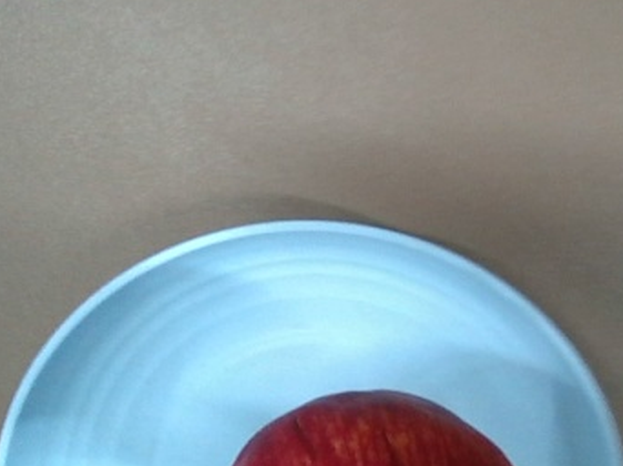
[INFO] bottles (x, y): not visible
[INFO] the blue plate at x=197, y=355 distance from lens: 23 cm
